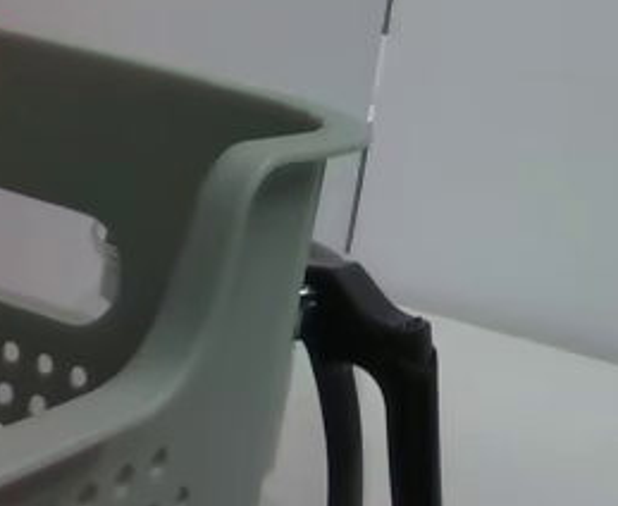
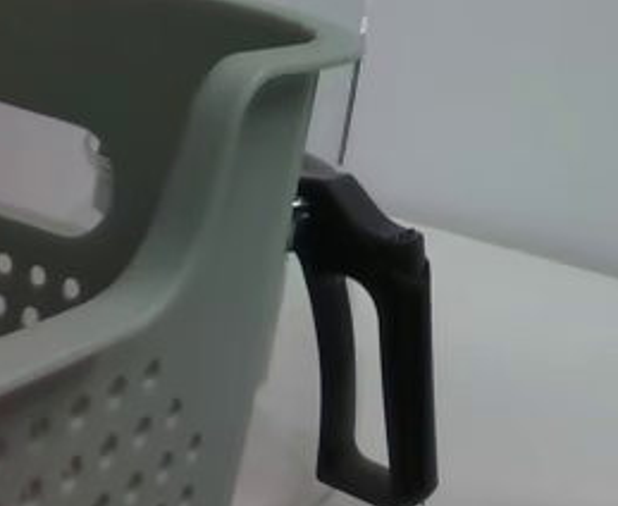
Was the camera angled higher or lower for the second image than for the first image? lower
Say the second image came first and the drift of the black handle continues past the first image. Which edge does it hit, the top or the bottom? the bottom
